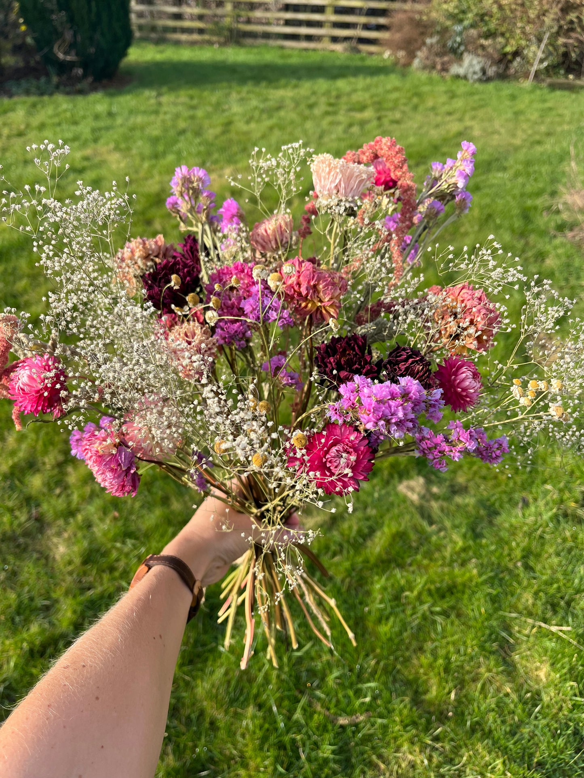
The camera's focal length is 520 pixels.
**Question:** Give me the depth of the brown leather bracelet. In centimeters, please. Roughly is fine.
**Answer:** 51cm

**Question:** The pale pink bloom at x=465, y=318: more than 30cm from the lens or not? Answer yes or no.
**Answer:** Yes

**Question:** Pick the farther one: the surface at x=242, y=285 or the pink strawflower at x=336, y=459.
**Answer:** The surface at x=242, y=285

**Question:** depth of the dark maroon flower at x=167, y=282
In centimeters, please. Roughly is fine.
**Answer:** 41cm

**Question:** How far into the scene is the lilac statice cluster at x=387, y=405, counting from the camera in centimeters? Roughly is fine.
**Answer:** 33cm

**Question:** Give me the range from the camera to the surface at x=90, y=573. In centimeters, please. Roughly is fine.
**Answer:** 75cm

